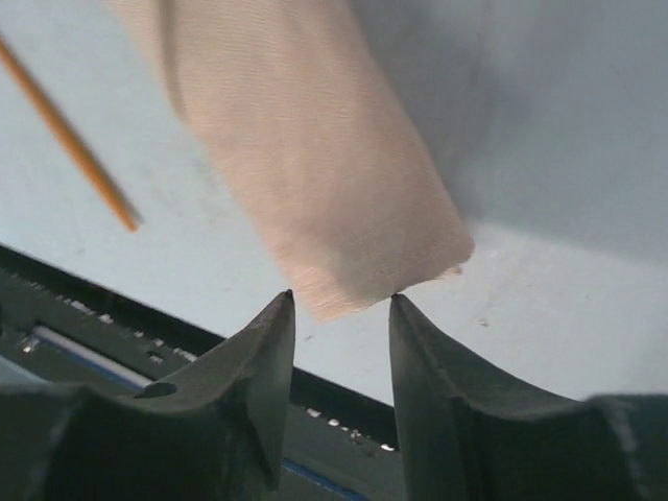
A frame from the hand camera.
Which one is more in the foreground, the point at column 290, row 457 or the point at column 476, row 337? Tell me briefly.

The point at column 476, row 337.

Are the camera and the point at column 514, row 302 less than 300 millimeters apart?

Yes.

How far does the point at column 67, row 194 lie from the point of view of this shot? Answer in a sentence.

It's about 275 millimeters away.

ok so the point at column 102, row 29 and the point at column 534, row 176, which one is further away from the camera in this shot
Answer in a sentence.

It would be the point at column 102, row 29.

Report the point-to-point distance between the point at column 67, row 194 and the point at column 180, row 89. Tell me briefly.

~153 millimeters

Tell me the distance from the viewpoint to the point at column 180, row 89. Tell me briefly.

Approximately 166 millimeters.

